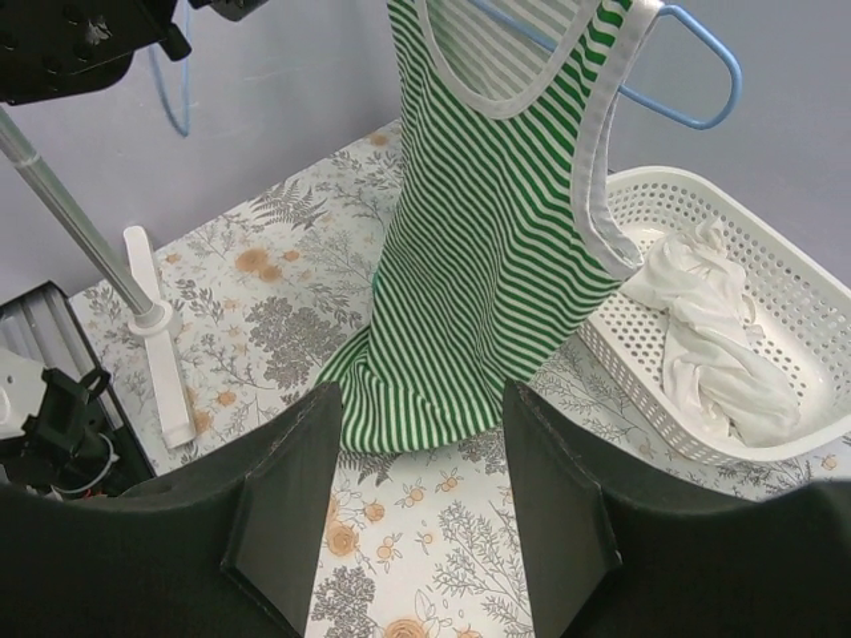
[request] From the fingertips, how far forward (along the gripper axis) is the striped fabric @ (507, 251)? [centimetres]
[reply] 19.7 centimetres
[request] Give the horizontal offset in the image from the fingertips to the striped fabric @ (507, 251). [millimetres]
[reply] 58 millimetres to the right
